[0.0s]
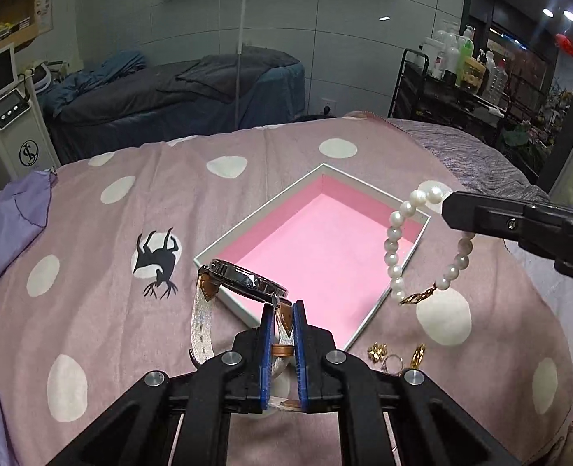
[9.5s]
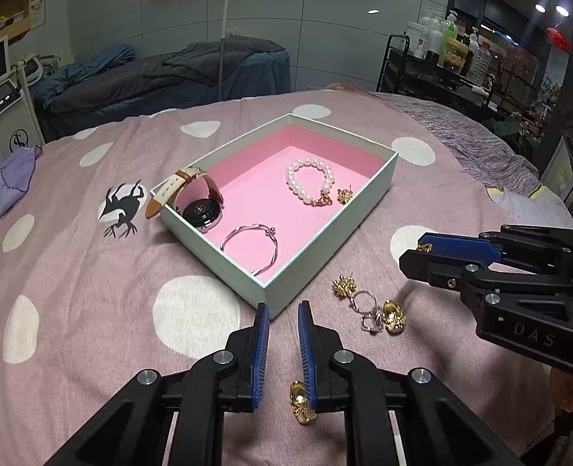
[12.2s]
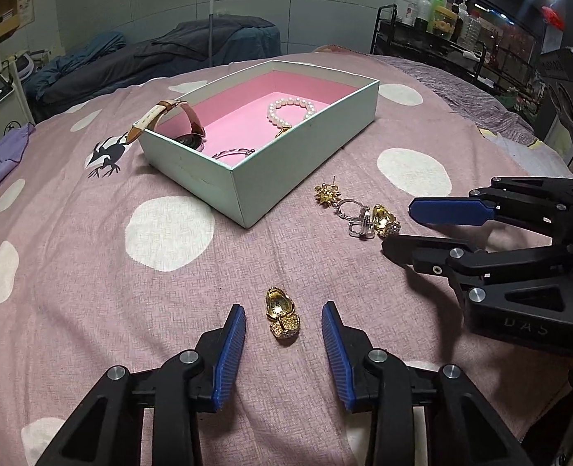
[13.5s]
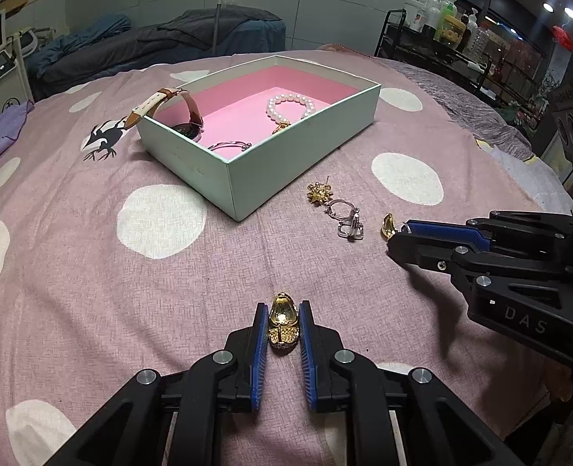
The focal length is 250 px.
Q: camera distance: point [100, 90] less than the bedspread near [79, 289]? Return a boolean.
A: false
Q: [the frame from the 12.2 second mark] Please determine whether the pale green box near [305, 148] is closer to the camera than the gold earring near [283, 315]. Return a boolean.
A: false
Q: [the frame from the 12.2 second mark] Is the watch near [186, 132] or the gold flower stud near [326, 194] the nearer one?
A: gold flower stud
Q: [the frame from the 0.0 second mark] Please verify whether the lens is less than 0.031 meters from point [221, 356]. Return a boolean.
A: false
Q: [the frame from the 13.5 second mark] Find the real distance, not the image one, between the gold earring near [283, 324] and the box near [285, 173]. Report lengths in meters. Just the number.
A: 0.102
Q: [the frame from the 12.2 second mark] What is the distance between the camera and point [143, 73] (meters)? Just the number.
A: 0.725
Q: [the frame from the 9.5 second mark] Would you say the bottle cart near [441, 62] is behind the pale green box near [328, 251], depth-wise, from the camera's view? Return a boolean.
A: true
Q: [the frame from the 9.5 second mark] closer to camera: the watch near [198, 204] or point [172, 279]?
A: point [172, 279]
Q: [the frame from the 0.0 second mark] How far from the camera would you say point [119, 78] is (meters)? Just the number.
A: 1.160
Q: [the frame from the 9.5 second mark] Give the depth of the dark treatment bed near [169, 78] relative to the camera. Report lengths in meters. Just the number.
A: 0.717
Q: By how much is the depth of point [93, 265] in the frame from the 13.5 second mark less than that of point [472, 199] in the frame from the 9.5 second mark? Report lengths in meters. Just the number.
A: 0.122
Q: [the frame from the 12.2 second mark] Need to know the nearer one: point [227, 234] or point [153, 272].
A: point [153, 272]
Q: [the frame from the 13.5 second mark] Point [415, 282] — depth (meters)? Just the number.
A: 0.138
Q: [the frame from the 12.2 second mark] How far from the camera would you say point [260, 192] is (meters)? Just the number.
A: 0.153
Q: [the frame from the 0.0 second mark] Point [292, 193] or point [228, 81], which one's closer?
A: point [292, 193]
